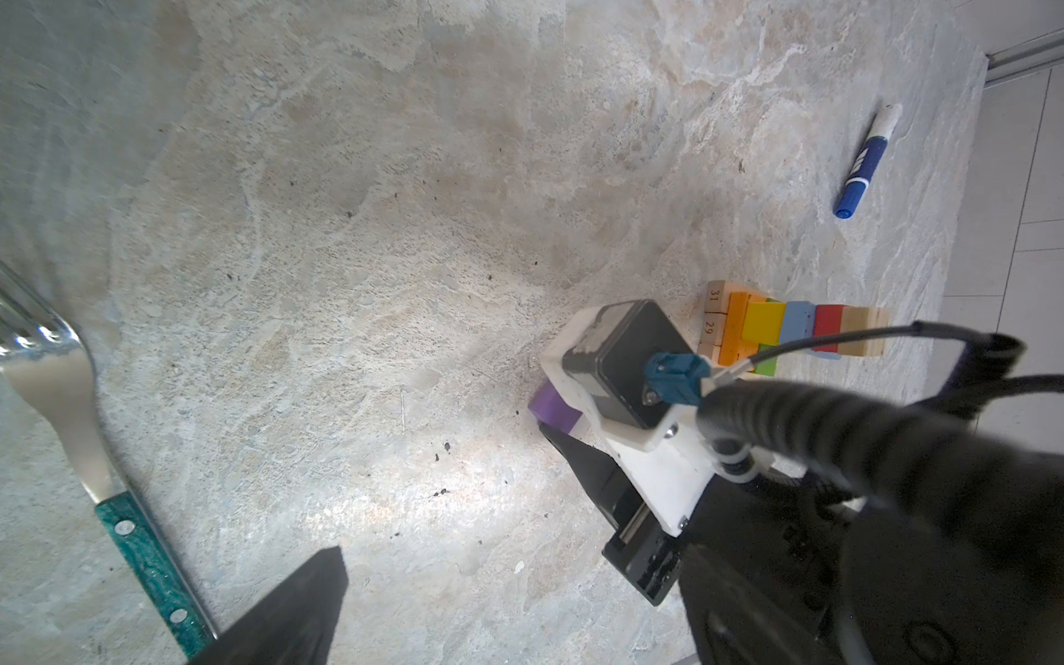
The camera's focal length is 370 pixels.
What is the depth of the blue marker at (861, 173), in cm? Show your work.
True size ≈ 12.9 cm
Edge pixels: (841, 218), (893, 104)
Size in pixels = √((893 - 841)² + (218 - 104)²) = 125 px
Depth = focal length × true size / size in pixels = 370 × 12.9 / 125 = 38.2 cm
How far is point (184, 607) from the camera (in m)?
0.17
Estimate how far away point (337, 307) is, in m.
0.19
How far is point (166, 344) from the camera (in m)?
0.16
